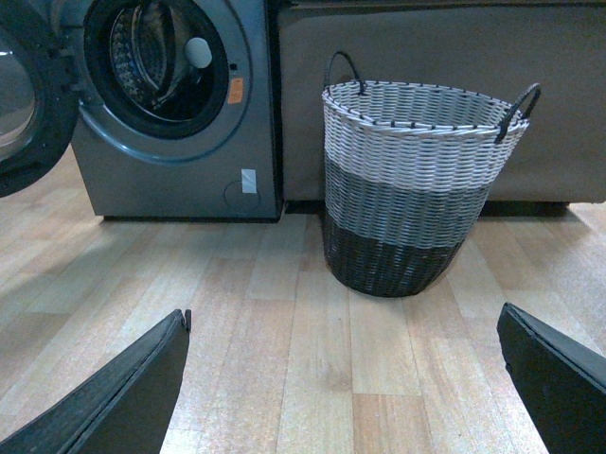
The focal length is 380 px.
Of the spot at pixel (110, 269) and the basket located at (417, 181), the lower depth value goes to the basket located at (417, 181).
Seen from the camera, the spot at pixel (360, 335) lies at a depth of 0.805 meters.
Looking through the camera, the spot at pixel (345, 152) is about 0.772 meters away.
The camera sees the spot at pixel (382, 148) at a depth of 0.712 meters.
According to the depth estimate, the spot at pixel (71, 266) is 1.015 meters from the camera.
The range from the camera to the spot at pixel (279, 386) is 0.692 meters.
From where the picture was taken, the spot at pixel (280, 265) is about 1.014 meters away.
